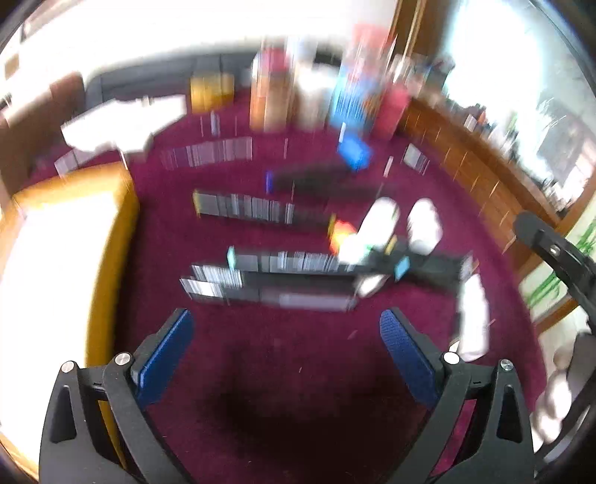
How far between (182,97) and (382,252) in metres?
0.468

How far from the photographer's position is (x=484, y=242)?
269 mm

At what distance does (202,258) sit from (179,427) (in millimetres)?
136

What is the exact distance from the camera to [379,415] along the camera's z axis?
0.130 m

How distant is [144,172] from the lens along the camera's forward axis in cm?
22.9

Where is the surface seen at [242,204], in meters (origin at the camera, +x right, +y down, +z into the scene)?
(-0.042, -0.039, 0.213)

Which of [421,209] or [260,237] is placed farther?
[421,209]

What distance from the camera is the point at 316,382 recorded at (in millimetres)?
143

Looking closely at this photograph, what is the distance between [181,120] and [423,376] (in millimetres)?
414

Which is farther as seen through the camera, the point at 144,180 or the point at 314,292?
the point at 144,180

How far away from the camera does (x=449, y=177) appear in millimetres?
352

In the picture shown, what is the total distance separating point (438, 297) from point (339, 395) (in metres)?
0.146

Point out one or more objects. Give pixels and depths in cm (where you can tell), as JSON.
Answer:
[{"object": "small blue block", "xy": [354, 153], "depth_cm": 30.1}, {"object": "yellow-edged box", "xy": [67, 261]}]

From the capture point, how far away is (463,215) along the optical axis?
0.295 metres

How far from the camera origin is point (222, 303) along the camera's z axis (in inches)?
6.51

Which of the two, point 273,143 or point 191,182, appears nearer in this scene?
point 191,182

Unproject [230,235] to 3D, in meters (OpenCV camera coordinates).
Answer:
(-0.050, -0.008, 0.200)

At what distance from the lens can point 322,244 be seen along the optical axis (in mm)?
213
